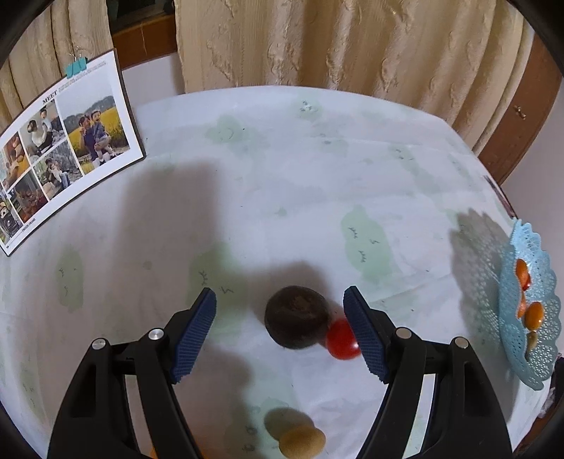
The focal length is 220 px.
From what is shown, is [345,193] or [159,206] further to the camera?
[345,193]

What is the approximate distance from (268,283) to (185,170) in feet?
0.456

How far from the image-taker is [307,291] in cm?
12.9

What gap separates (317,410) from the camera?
4.05 inches

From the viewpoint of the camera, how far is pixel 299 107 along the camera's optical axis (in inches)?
10.53

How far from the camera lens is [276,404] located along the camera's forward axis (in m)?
0.105

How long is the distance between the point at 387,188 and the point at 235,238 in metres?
0.161

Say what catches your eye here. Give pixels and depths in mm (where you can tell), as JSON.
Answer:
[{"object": "teal binder clip", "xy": [77, 67]}, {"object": "photo collage sheet", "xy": [63, 148]}, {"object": "worktop", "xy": [317, 170], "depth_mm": 207}, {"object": "tan oval fruit", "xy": [301, 441]}]

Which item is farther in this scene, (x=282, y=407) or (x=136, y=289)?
(x=136, y=289)

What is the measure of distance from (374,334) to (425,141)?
0.347 m

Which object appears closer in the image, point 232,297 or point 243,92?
point 232,297

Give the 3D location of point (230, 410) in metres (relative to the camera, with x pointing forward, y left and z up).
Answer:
(0.100, 0.032, -0.113)

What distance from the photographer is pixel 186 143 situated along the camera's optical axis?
0.718 feet

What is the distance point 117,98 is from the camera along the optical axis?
14.6 centimetres

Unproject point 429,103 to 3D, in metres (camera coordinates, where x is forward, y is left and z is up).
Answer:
(0.504, -0.507, 0.434)

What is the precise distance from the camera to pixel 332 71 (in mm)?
386

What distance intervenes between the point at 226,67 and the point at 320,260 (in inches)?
20.06

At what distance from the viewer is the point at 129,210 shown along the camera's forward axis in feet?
0.555
